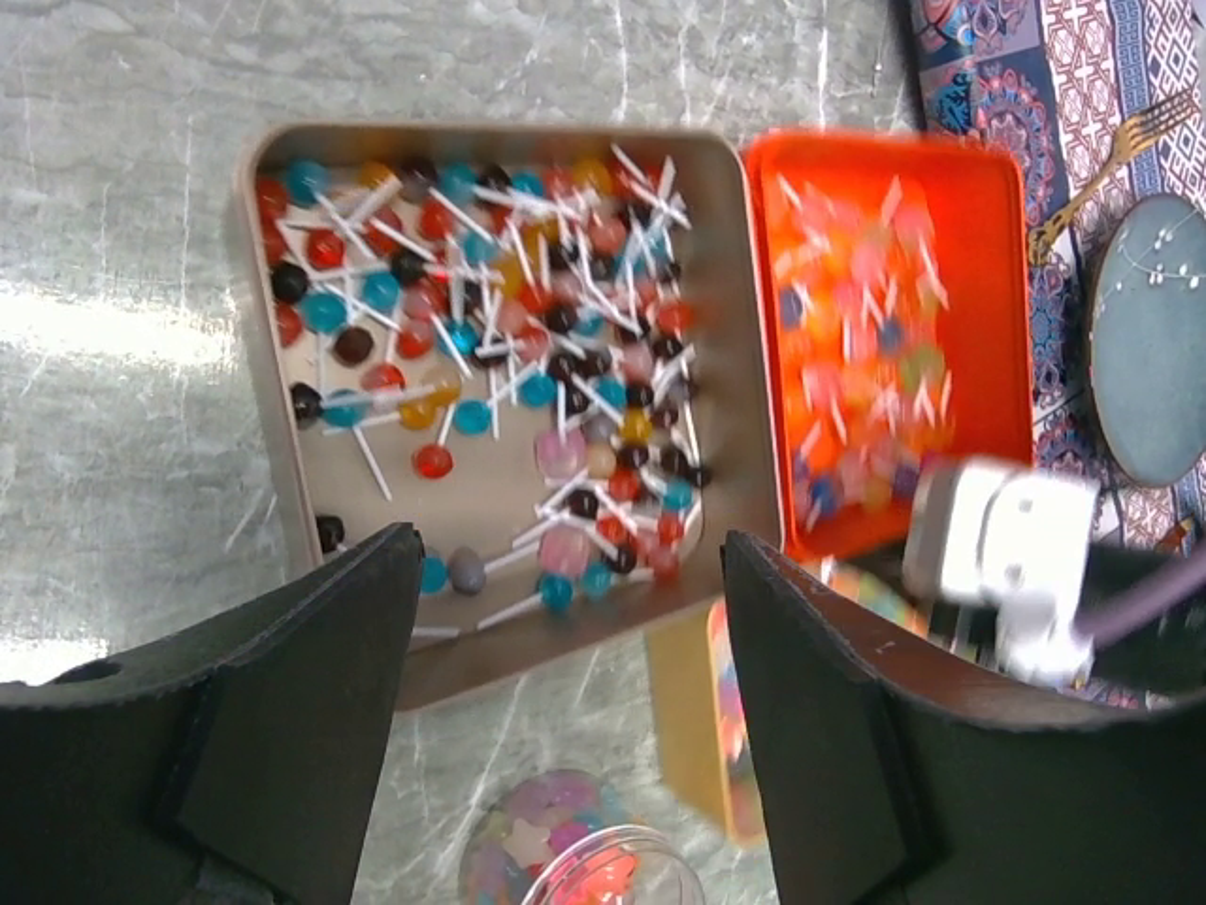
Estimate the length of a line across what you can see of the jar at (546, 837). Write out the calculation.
True span ≈ 8.3 cm
Opposite edges: (470, 837), (664, 837)
Span in pixels = 664 - 470 = 194 px
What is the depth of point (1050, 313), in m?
0.50
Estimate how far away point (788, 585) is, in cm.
11.0
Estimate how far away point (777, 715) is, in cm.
10.6
